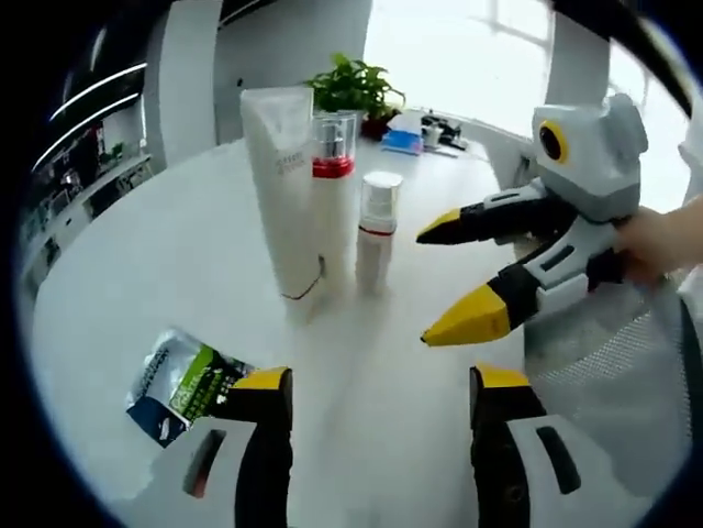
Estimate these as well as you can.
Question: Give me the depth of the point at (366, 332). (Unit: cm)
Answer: The camera is 20.5 centimetres from the point at (366, 332).

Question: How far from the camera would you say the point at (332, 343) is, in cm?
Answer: I'd say 19.3 centimetres.

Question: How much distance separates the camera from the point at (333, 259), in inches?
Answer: 8.4 inches.

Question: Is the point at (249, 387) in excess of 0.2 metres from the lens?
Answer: no

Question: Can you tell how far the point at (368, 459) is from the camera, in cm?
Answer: The point at (368, 459) sits about 12.4 centimetres away.

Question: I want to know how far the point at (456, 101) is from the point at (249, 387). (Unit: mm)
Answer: Approximately 2302 millimetres.

